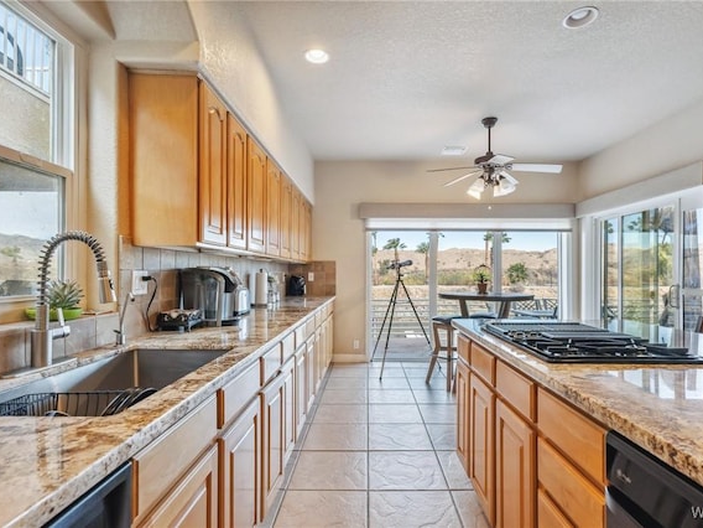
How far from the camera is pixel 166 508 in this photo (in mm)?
882

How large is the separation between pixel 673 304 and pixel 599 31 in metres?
2.51

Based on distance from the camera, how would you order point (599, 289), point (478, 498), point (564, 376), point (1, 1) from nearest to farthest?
point (564, 376), point (1, 1), point (478, 498), point (599, 289)

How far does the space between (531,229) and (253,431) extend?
177 inches

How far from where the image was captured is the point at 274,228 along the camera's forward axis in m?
3.03

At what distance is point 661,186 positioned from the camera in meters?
3.41

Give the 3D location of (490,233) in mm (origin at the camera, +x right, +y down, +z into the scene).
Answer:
(1810, -394, 5001)

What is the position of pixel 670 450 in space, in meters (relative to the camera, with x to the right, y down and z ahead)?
(0.53, 0.31, 0.64)

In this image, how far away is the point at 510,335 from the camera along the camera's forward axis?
1.61 m

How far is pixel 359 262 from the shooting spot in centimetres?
491

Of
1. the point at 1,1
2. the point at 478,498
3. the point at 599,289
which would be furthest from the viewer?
the point at 599,289

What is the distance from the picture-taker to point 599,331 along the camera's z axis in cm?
166

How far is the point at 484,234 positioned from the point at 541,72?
2.55m

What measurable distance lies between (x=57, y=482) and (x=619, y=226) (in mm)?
5113

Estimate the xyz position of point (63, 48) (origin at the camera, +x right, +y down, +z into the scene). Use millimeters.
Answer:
(-1145, -856, 1599)

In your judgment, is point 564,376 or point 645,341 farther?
point 645,341

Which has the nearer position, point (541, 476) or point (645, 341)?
point (541, 476)

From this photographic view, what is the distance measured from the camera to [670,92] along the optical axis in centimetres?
297

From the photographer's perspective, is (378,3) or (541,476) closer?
(541,476)

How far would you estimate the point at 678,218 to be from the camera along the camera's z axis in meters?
3.39

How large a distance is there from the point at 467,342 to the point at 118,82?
2.03 m

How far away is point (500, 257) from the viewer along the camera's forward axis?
5.01 meters

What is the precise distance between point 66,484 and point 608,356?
137cm
